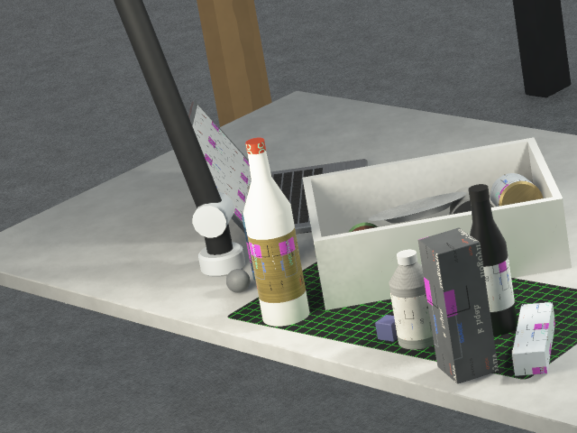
**Measure how far the plate @ (417,208) and the box @ (458,305) are from each other.
a) 0.9 ft
b) 1.9 ft**
b) 1.9 ft

**How far from the camera would you say point (544,156) is?
a) 14.0 ft
b) 8.0 ft
c) 42.4 ft
d) 24.4 ft**
a) 14.0 ft

**delta depth the plate @ (417,208) vs the box @ (458,305)?
a) 1.8 ft
b) 3.7 ft**
a) 1.8 ft

